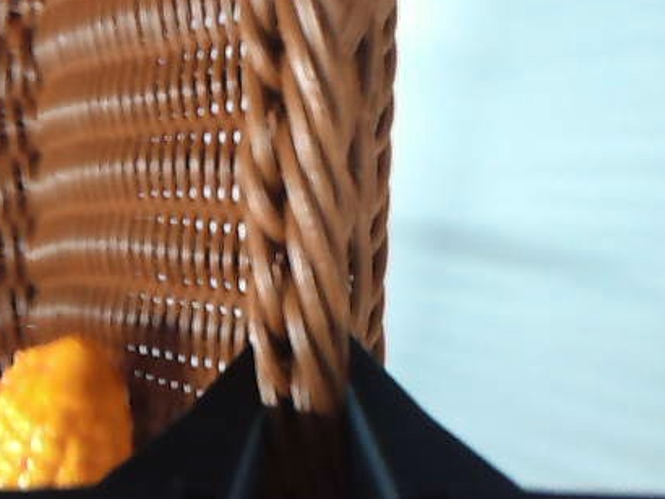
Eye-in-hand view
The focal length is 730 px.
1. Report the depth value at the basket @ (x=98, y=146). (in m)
0.231
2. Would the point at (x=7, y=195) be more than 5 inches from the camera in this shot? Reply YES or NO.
YES.
